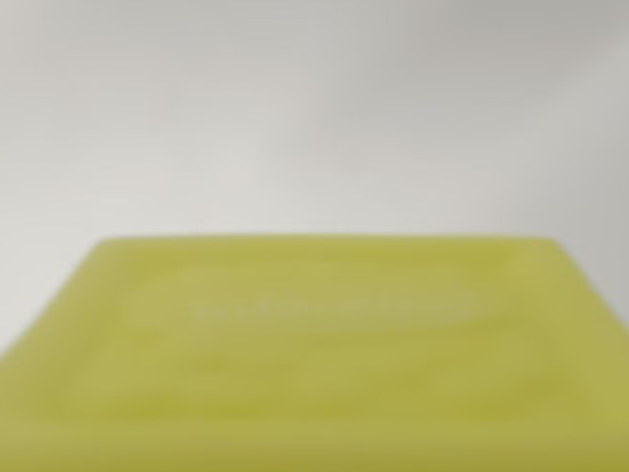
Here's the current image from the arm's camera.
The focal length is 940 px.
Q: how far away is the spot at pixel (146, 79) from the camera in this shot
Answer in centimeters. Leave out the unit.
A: 27.6
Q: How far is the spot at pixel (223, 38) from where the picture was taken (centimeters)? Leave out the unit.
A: 27.3
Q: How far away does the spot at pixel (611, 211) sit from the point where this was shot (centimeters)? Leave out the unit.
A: 28.2
